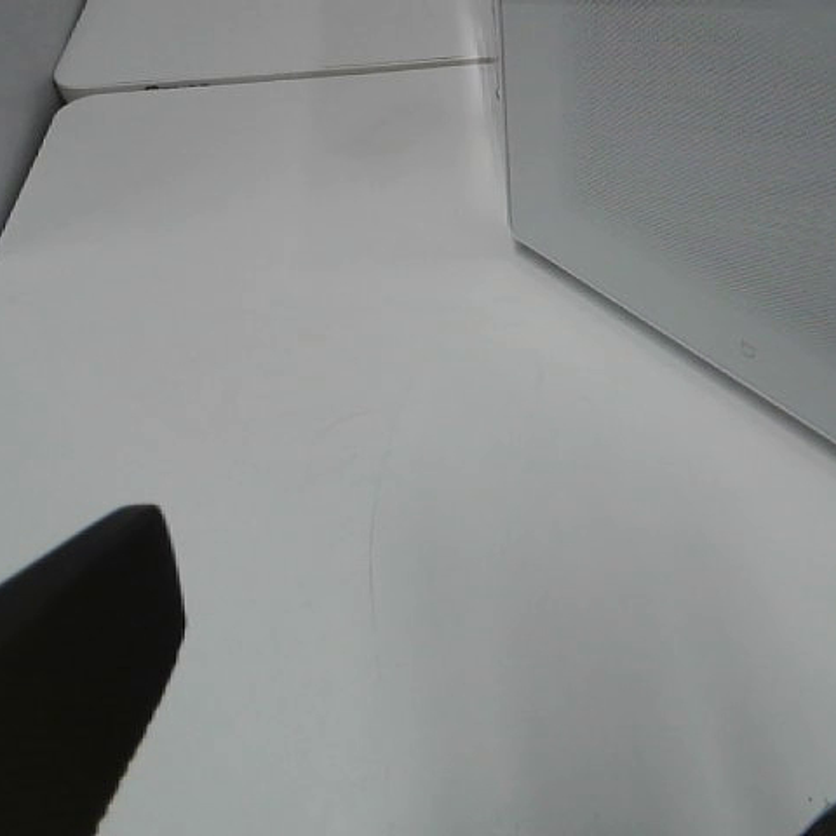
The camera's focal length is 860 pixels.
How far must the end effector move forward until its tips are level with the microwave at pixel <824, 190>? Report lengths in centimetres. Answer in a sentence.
Ignoring sideways offset, the microwave at pixel <824, 190> is ahead of the fingertips along the tool axis by 20.5 centimetres.
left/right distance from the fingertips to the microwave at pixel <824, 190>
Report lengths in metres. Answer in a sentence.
Seen from the wrist camera, the microwave at pixel <824, 190> is offset from the fingertips by 0.111 metres right.
